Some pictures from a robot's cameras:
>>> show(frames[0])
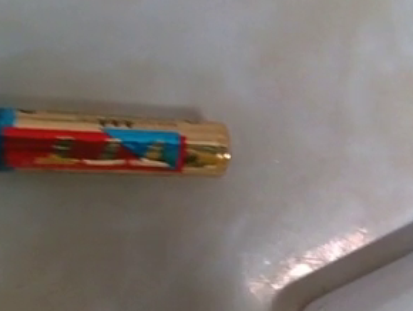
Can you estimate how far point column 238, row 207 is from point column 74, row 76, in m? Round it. 0.04 metres
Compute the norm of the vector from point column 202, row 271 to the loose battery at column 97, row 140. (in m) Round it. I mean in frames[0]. 0.04 metres
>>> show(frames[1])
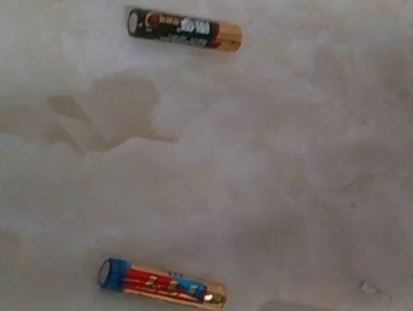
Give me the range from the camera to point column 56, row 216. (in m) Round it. 0.18 metres
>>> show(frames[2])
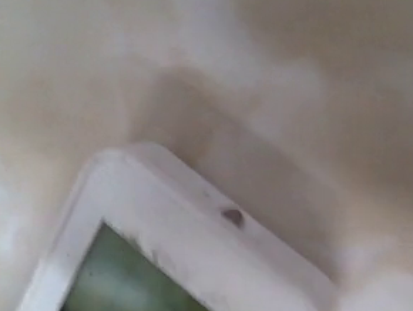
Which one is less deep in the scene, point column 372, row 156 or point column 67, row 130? point column 372, row 156
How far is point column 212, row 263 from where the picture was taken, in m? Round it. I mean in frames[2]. 0.10 metres
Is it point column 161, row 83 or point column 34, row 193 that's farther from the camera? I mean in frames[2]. point column 34, row 193
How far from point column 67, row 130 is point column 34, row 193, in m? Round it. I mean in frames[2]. 0.02 metres
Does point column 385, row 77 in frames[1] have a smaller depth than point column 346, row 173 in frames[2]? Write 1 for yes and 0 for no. 0
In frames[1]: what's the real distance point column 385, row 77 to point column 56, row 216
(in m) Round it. 0.17 metres
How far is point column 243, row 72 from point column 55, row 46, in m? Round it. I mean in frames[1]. 0.07 metres
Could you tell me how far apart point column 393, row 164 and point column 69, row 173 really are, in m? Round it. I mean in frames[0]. 0.07 metres
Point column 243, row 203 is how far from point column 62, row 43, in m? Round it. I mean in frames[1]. 0.08 metres
